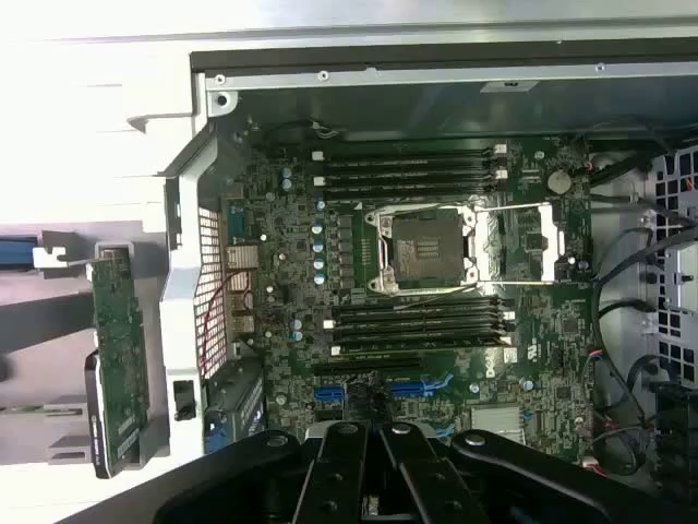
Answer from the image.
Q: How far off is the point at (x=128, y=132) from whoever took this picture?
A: ~36.8 centimeters
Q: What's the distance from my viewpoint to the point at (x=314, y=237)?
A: ~35.6 centimeters
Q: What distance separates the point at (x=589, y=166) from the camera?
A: ~36.2 centimeters
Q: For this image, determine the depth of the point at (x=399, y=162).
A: ~35.5 centimeters
